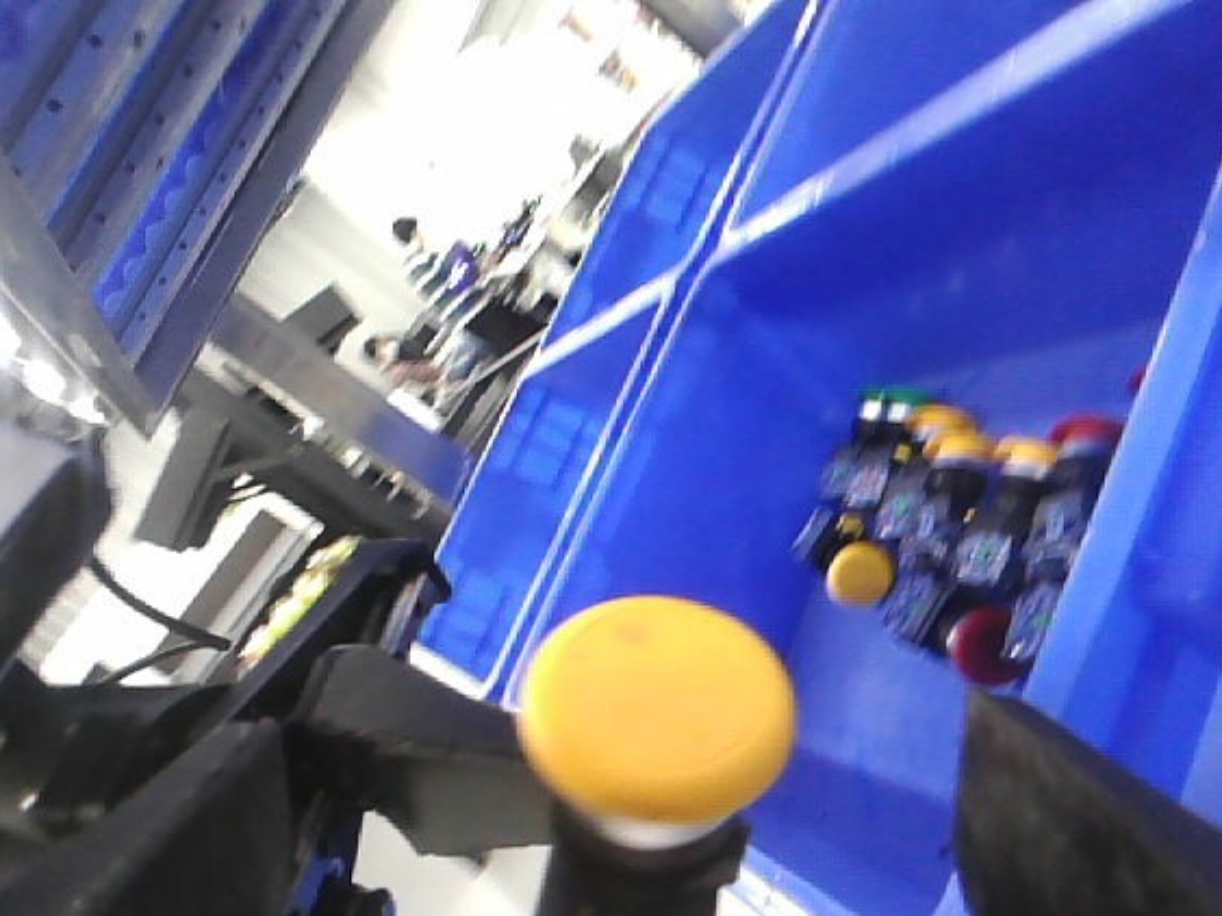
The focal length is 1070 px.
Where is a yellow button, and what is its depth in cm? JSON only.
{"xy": [656, 706], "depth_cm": 14.4}
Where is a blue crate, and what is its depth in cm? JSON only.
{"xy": [993, 250], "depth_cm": 52.0}
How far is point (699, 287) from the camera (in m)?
0.67
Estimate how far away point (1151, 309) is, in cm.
50.9
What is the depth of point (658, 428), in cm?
65.7
